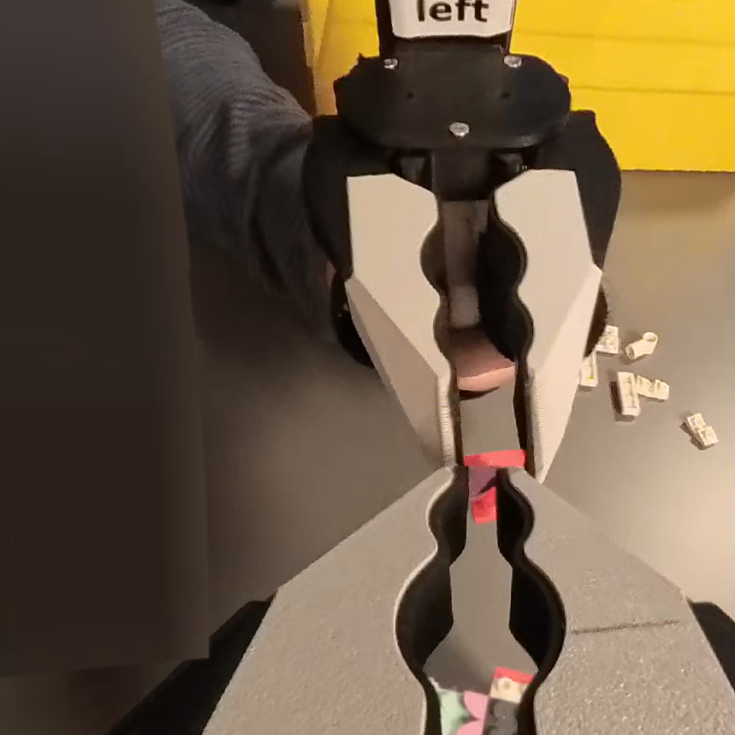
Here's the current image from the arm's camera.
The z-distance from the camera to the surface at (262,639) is 0.088 m.
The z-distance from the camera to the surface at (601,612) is 0.085 m.
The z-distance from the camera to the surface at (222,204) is 0.352 m.
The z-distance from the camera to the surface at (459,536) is 0.124 m.
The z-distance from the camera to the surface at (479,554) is 0.265 m.
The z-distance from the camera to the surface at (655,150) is 0.440 m.
